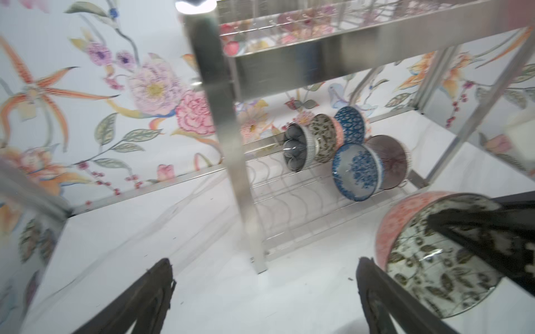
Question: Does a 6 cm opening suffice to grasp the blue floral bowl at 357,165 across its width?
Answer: no

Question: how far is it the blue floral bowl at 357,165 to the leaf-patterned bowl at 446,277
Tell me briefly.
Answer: Approximately 26.7 cm.

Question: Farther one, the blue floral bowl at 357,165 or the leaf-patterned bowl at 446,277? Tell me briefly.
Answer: The blue floral bowl is more distant.

